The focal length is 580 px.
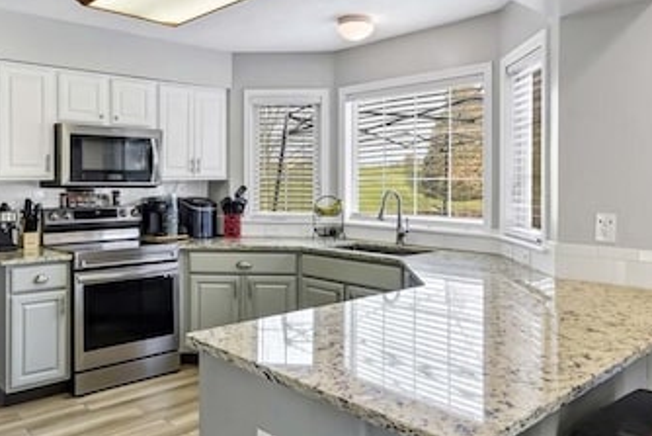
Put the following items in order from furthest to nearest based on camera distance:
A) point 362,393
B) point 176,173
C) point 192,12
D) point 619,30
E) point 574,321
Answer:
point 176,173, point 192,12, point 619,30, point 574,321, point 362,393

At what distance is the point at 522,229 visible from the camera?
135 inches

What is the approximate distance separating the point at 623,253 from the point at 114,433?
8.59 ft

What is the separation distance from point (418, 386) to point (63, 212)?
3322 millimetres

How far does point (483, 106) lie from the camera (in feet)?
12.3

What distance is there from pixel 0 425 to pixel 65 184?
4.77 feet

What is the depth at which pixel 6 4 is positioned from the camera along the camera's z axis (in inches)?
127

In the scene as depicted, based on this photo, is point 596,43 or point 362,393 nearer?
point 362,393

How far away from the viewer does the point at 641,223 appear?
251 centimetres

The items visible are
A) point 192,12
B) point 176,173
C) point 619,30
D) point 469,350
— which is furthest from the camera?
point 176,173

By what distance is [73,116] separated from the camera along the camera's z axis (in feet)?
12.1

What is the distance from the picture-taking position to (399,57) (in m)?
4.17

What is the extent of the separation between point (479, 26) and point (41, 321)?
327 centimetres

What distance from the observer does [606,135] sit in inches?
102

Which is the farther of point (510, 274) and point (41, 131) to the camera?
point (41, 131)

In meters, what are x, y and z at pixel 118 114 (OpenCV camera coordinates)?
(-1.47, -0.73, 3.91)

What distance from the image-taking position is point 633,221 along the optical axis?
253 cm

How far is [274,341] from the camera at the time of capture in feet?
5.12

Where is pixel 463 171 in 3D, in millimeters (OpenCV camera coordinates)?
(896, -321, 3920)

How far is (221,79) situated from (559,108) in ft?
8.83

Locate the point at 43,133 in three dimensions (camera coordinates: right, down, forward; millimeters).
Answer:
(-1831, -545, 3550)

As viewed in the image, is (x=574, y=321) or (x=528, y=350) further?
(x=574, y=321)

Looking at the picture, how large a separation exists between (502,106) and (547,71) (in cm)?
70
